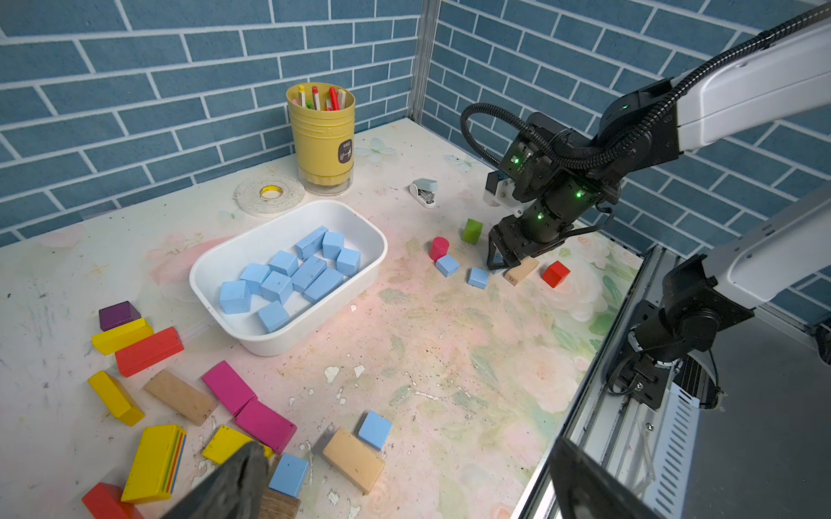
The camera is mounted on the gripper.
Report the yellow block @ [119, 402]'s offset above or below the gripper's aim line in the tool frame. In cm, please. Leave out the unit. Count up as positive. -15.1
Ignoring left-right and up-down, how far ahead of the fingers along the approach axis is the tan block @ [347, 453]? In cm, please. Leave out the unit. 12.7
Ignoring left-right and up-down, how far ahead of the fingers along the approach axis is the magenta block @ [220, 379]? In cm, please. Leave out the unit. 18.7
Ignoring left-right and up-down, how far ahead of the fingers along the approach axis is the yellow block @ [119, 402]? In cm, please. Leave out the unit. 14.8
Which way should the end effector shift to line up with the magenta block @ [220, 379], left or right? left
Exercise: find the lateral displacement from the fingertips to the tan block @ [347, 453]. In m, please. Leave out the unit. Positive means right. -0.059
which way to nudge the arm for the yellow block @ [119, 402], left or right left
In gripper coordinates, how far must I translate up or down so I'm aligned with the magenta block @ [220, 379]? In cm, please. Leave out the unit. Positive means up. -16.0
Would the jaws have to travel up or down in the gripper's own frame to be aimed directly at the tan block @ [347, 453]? down
